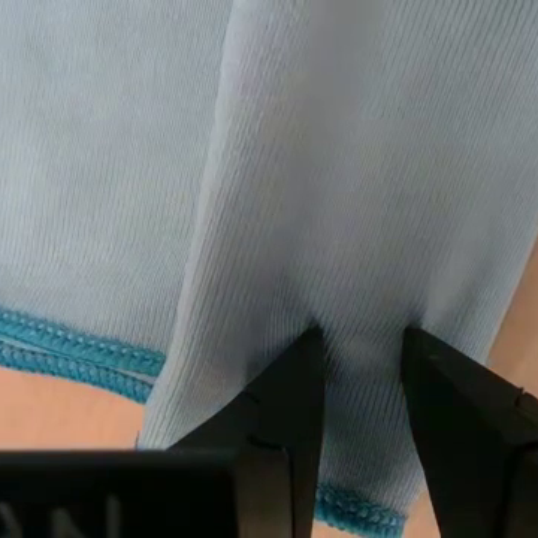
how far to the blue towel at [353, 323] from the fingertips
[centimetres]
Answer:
1 cm.
